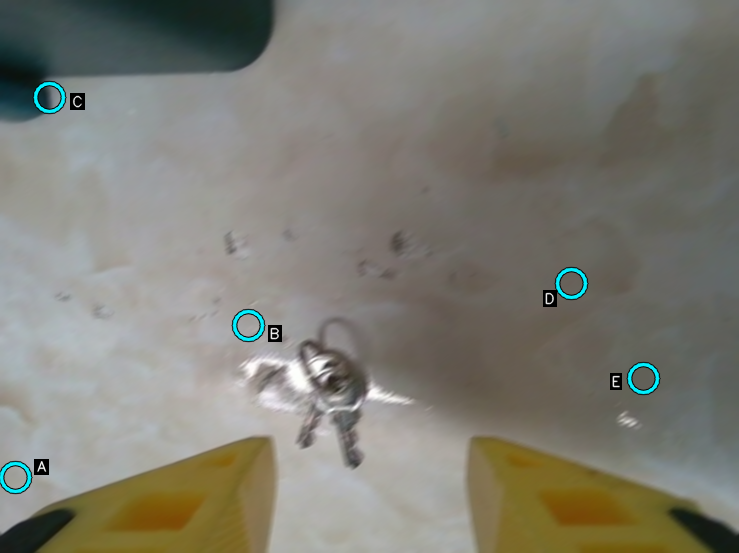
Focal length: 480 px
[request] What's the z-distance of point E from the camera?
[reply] about 4.1 inches
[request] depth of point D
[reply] about 4.1 inches
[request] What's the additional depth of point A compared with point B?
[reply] about 1.7 inches
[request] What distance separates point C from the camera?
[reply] about 5.4 inches
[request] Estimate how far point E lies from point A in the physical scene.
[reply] about 8.4 inches
